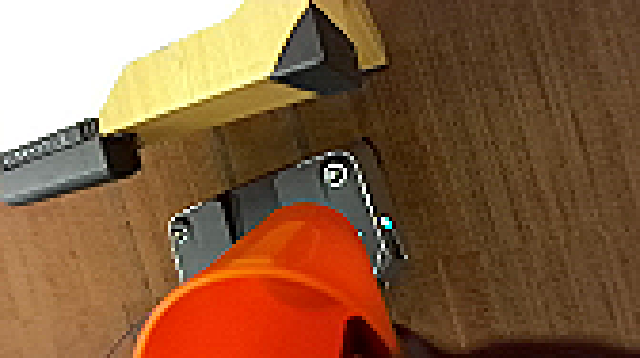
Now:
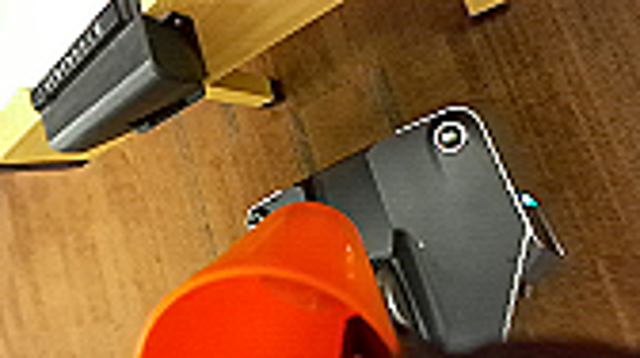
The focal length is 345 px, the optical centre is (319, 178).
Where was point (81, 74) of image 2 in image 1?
[41, 161]
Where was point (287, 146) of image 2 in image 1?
[208, 155]
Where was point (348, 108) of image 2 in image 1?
[264, 127]
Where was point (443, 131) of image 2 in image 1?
[330, 170]
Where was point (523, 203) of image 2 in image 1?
[381, 225]
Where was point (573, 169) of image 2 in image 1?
[425, 192]
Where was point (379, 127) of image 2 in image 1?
[288, 147]
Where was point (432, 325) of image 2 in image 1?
hidden
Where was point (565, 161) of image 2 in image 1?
[420, 186]
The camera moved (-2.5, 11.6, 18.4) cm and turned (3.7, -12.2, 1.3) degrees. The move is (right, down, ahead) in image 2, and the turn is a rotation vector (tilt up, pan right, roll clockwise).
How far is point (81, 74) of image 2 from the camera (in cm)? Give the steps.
In image 1: (41, 161)
Lens distortion: small
With the camera's turn undone = (41, 161) rotated by (-3.7, 12.2, -1.3) degrees = (146, 189)
Shift in y = 189 - 74 = 115 px
Pixels from centre = 189 - 178 = 11 px
Depth = (focal length * move down - pixels from centre * move ahead) / shift = (345 * 11.6 - 11 * 18.4) / 115 = (4002 - 202.4) / 115 = 3799.6 / 115 = 33.0 cm
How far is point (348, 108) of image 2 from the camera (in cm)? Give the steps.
In image 1: (264, 127)
Lens distortion: small
With the camera's turn undone = (264, 127) rotated by (-3.7, 12.2, -1.3) degrees = (337, 151)
Shift in y = 151 - 108 = 43 px
Pixels from centre = 151 - 178 = -27 px
Depth = (focal length * move down - pixels from centre * move ahead) / shift = (345 * 11.6 - (-27) * 18.4) / 43 = (4002 - (-496.8)) / 43 = 4498.8 / 43 = 104.6 cm
